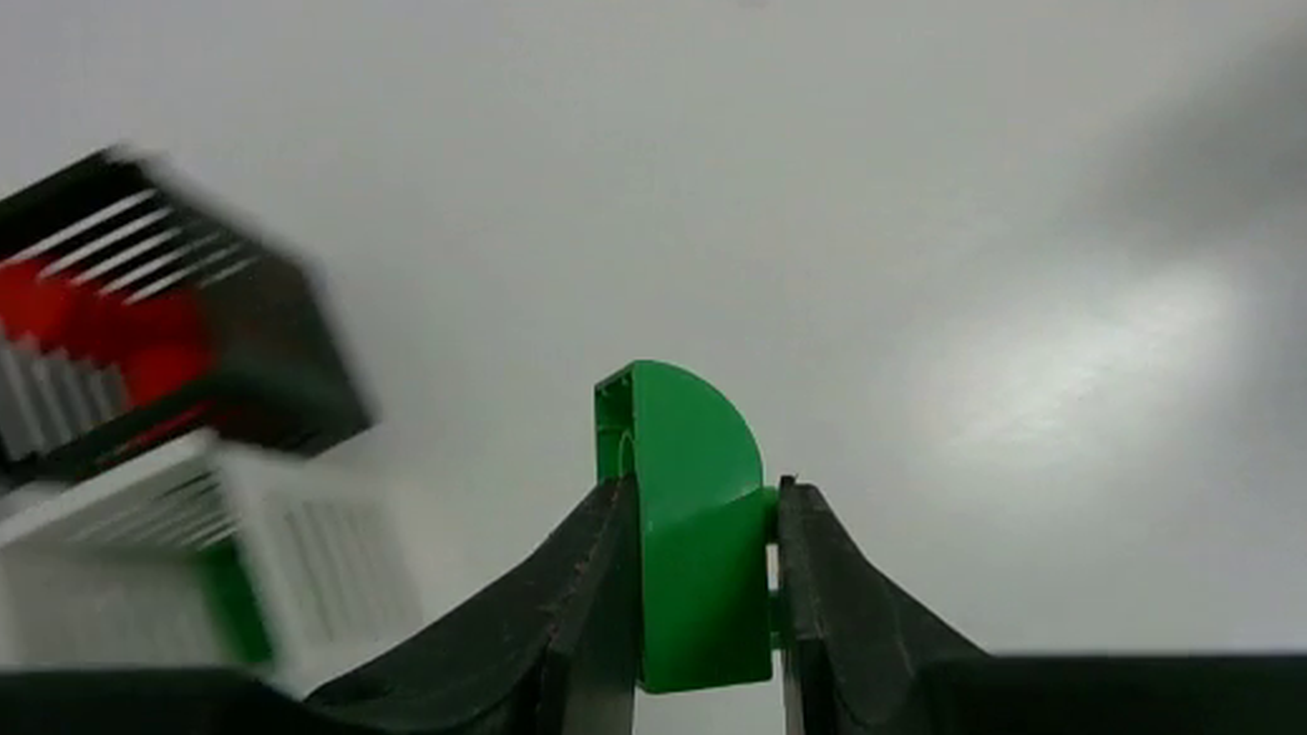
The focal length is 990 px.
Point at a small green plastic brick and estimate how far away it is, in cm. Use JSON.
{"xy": [663, 429], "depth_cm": 14.9}
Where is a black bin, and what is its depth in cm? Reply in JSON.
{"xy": [49, 416], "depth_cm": 31.3}
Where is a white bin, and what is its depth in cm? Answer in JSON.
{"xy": [86, 580], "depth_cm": 31.1}
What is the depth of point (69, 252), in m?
0.32
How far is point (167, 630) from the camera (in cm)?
33.7
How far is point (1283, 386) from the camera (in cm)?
35.3
